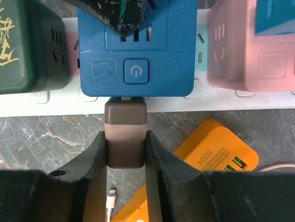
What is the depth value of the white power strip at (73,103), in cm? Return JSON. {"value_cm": 16.2}
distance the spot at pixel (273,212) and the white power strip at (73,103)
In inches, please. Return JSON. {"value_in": 6.1}
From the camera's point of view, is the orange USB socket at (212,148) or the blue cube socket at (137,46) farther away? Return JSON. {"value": "orange USB socket"}
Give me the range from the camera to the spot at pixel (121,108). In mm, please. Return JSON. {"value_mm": 125}
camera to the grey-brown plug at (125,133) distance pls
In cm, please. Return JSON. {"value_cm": 12.6}
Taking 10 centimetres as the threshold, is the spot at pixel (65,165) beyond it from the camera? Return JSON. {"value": false}
